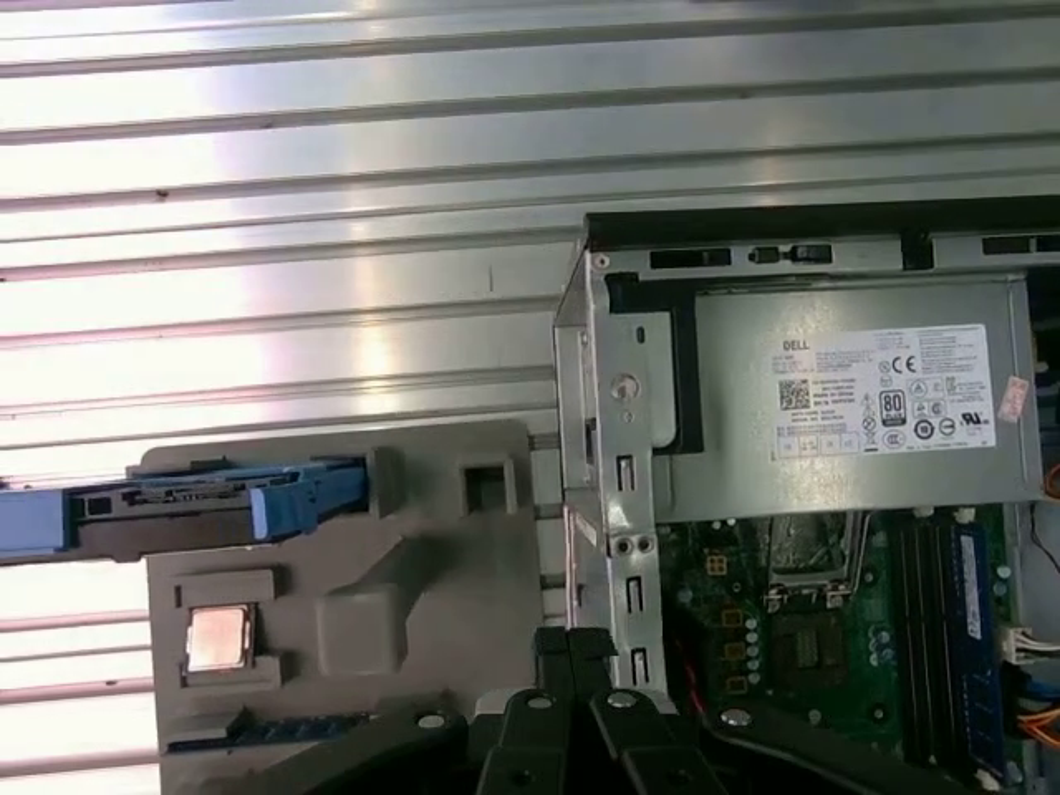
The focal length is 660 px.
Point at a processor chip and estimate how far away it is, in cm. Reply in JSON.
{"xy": [217, 636], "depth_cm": 35.3}
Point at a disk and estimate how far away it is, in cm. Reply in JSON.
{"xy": [201, 499], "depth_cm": 22.0}
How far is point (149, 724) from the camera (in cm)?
36.7
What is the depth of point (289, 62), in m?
0.385
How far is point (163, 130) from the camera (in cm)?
38.3
